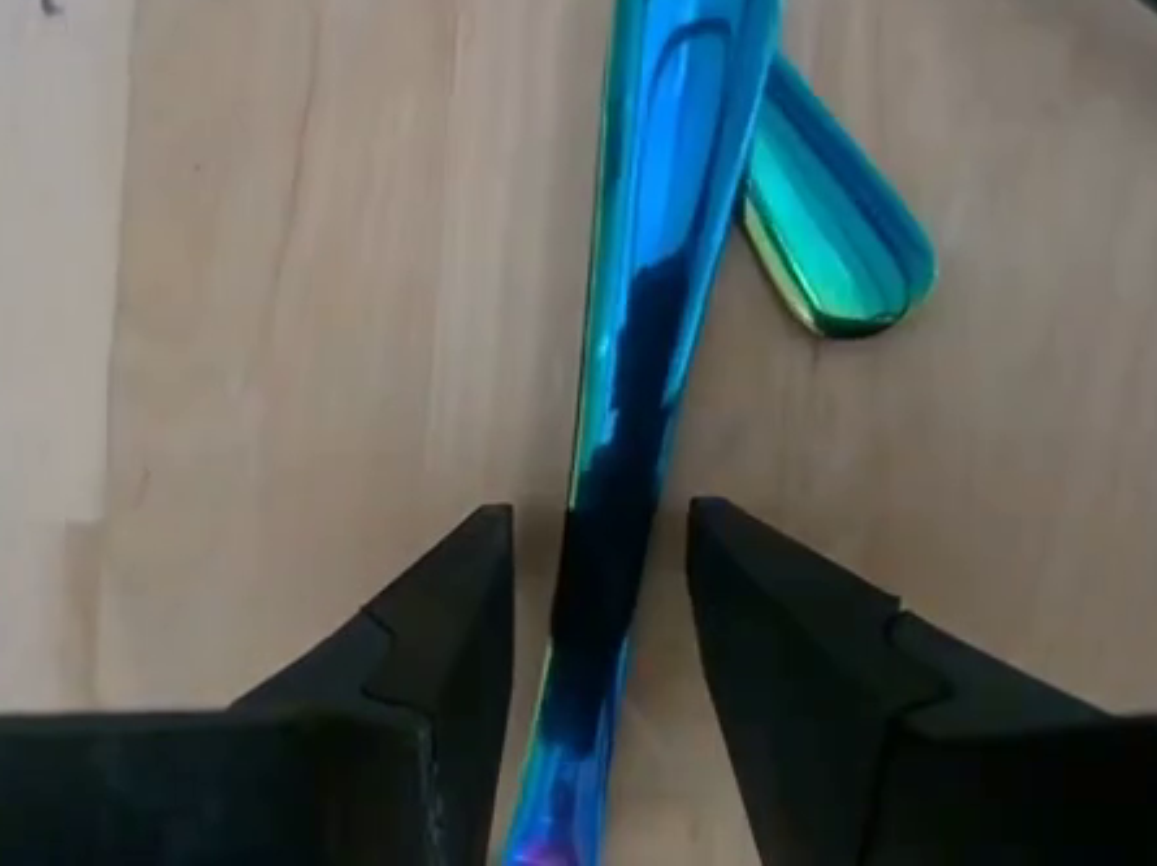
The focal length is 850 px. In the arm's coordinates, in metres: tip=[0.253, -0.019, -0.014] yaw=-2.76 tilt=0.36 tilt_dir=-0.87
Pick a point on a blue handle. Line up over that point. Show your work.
Blue handle: at (640, 269)
Going straight down, the gripper lands at: (607, 552)
Offset right in the image ~ 0.004 m
Offset up in the image ~ 0.035 m
Image right, in the arm's axes = (cos(yaw), sin(yaw)) = (cos(-2.76), sin(-2.76)) = (-0.928, -0.372)
Image up, in the arm's axes = (-sin(yaw), cos(yaw)) = (0.372, -0.928)
Move = offset right * image right + offset up * image up = 0.004 * (-0.928, -0.372) + 0.035 * (0.372, -0.928) = (0.009, -0.034) m
Goal = tip + move = (0.253, -0.019) + (0.009, -0.034) = (0.262, -0.053) m
Length of the move = sqrt(0.009**2 + (-0.034)**2) = 0.035 m
Lined up to begin with (within 0.02 m)? 0.035 >= 0.02, so no
